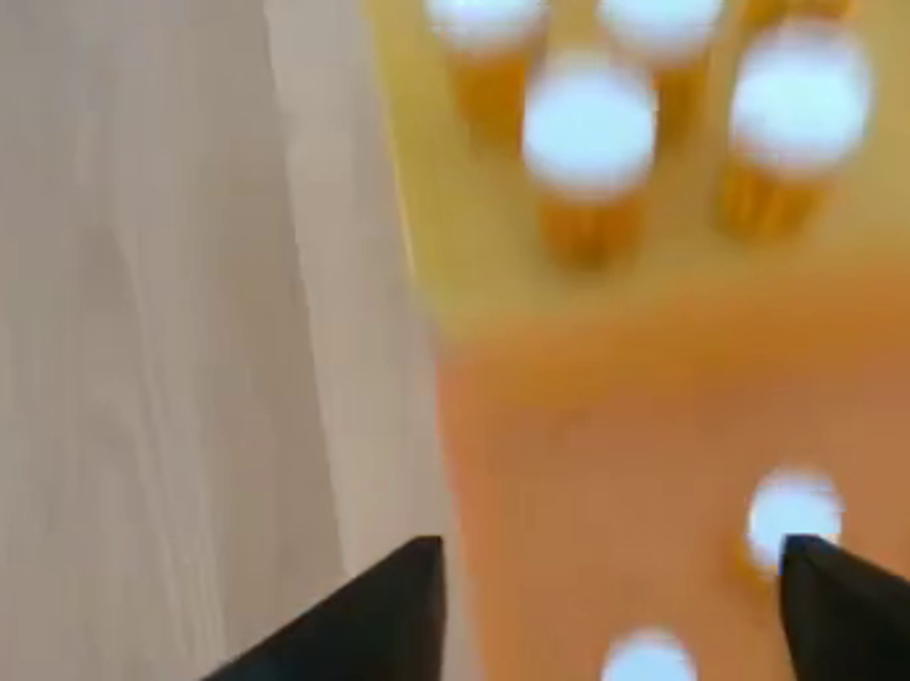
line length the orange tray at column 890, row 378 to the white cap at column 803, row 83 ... 4 inches
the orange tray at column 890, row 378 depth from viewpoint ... 12 inches
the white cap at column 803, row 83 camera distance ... 11 inches
